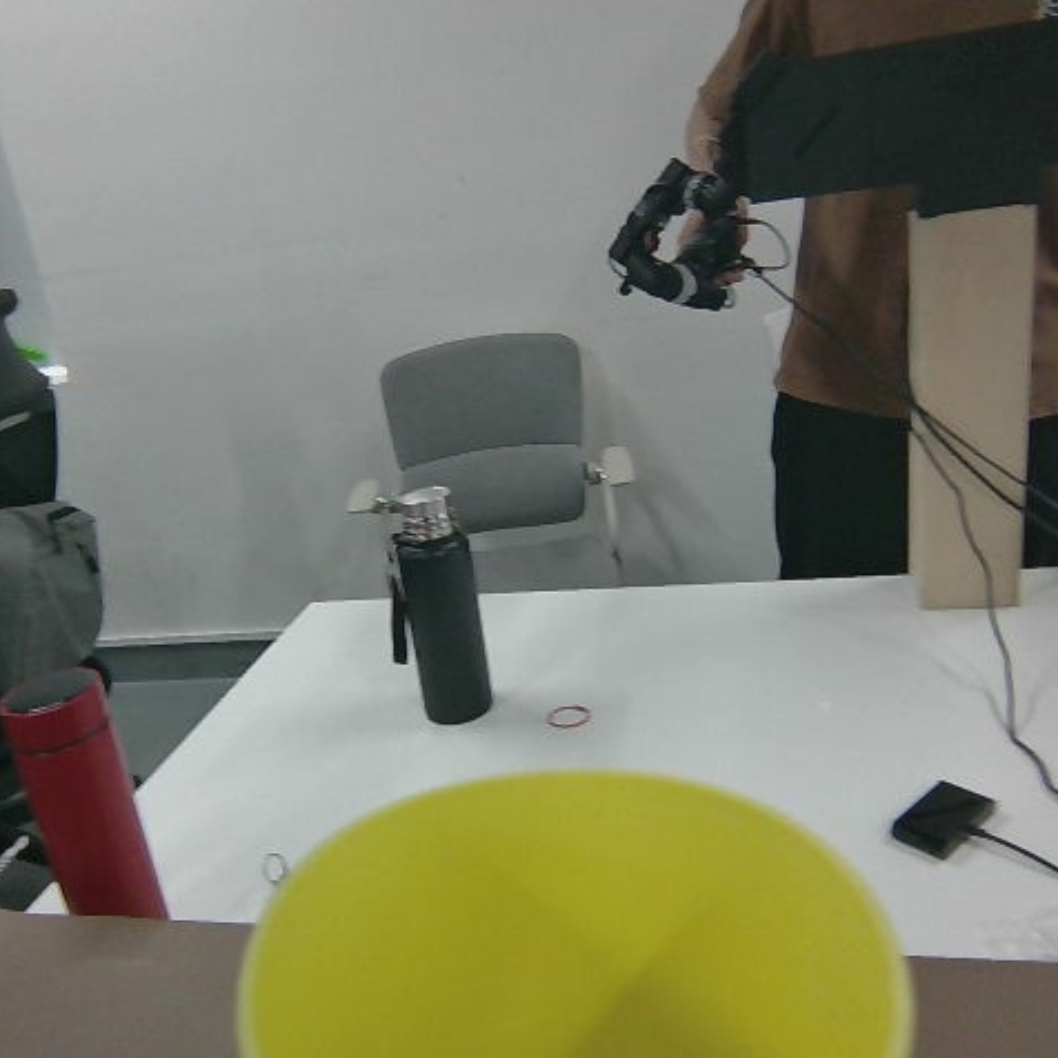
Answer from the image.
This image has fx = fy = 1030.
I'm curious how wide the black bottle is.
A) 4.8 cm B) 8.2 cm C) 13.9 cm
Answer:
B) 8.2 cm
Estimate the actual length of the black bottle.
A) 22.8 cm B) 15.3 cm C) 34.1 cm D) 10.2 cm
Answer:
A) 22.8 cm
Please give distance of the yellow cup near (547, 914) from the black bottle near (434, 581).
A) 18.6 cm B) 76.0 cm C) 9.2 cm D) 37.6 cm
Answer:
B) 76.0 cm
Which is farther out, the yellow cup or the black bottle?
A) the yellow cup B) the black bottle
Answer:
B) the black bottle
